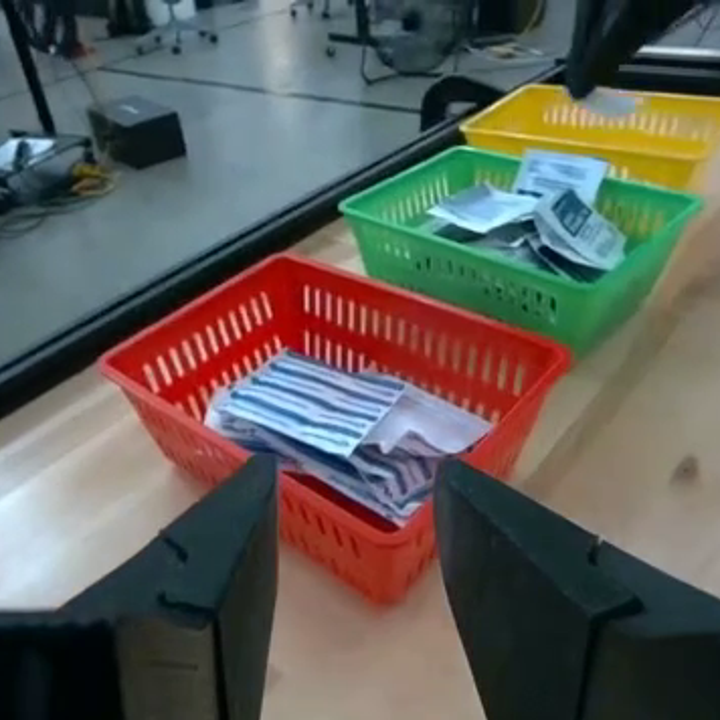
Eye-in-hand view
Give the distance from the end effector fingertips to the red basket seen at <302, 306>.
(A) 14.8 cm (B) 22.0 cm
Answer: B
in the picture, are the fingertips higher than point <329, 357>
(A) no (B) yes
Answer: A
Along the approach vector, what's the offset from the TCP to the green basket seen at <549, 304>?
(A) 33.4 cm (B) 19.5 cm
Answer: B
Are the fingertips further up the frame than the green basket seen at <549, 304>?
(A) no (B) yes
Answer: A
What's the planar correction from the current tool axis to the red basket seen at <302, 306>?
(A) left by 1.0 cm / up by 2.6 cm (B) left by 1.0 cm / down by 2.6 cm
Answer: B
